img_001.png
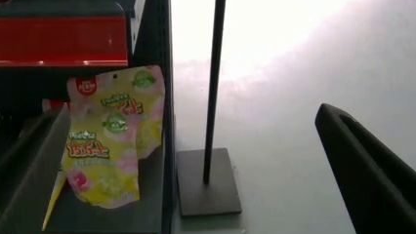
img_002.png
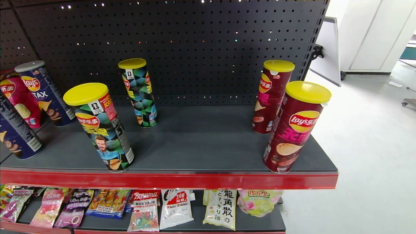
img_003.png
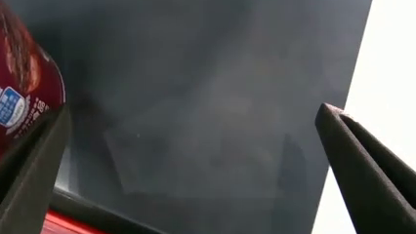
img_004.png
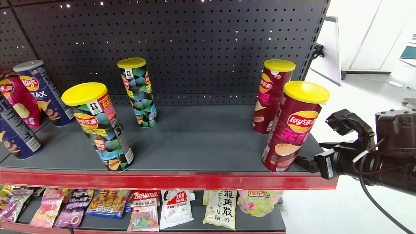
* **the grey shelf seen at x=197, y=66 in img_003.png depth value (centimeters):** 15.5
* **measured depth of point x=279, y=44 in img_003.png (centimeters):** 16.4
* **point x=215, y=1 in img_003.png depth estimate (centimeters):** 16.6
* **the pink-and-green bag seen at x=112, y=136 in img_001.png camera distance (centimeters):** 49.2
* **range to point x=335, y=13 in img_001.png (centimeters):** 216.3
